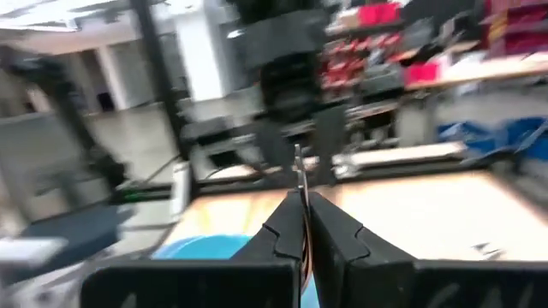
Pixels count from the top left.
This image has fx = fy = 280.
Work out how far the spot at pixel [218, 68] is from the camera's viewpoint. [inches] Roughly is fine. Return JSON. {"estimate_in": 213}
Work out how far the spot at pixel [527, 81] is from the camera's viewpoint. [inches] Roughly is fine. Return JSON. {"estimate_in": 155}
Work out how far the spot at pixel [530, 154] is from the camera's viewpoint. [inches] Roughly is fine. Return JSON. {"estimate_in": 88}
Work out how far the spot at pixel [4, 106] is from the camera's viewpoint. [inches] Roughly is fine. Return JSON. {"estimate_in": 64}
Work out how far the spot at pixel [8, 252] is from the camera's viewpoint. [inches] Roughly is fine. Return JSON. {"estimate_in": 30}
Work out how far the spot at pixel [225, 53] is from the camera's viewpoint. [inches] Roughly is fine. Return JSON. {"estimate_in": 213}
